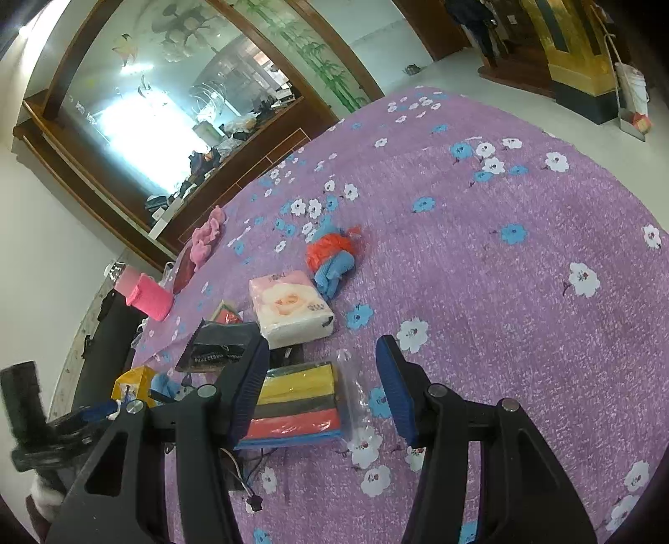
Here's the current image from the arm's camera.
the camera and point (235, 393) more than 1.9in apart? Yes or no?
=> yes
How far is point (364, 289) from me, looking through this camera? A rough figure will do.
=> ~8in
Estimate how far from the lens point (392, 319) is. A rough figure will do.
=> ~7in
